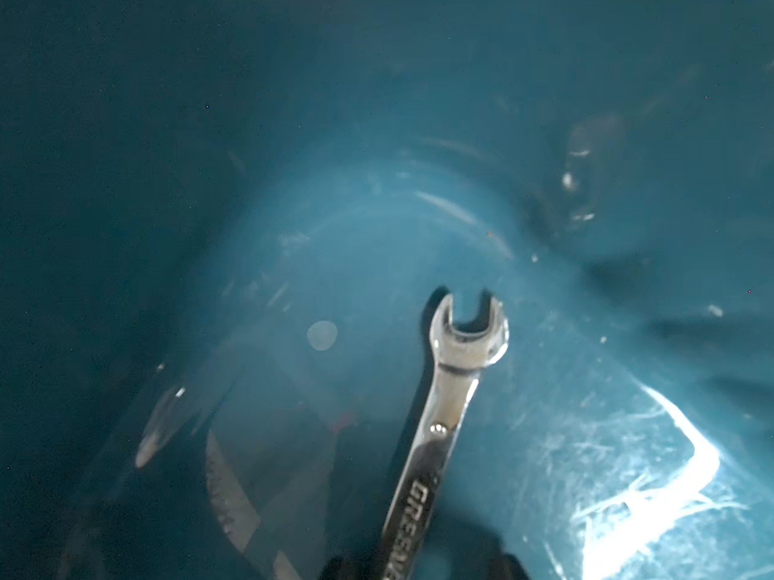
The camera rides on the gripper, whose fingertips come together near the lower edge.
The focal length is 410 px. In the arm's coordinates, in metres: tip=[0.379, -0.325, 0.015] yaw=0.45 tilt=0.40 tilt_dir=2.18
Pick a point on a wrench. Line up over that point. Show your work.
Wrench: pixel (464, 355)
Spot straight below the gripper: (426, 572)
Offset right in the image: about 0.008 m
Offset up in the image: about 0.048 m
Image right, in the arm's axes = (cos(yaw), sin(yaw)) = (cos(0.45), sin(0.45)) = (0.900, 0.435)
Image up, in the arm's axes = (-sin(yaw), cos(yaw)) = (-0.435, 0.900)
Move = offset right * image right + offset up * image up = 0.008 * (0.900, 0.435) + 0.048 * (-0.435, 0.900) = (-0.014, 0.047) m
Goal = tip + move = (0.379, -0.325) + (-0.014, 0.047) = (0.365, -0.278) m
Length of the move = sqrt((-0.014)^2 + 0.047^2) = 0.049 m
Lined up already (within 0.02 m)? 0.049 >= 0.02, so no
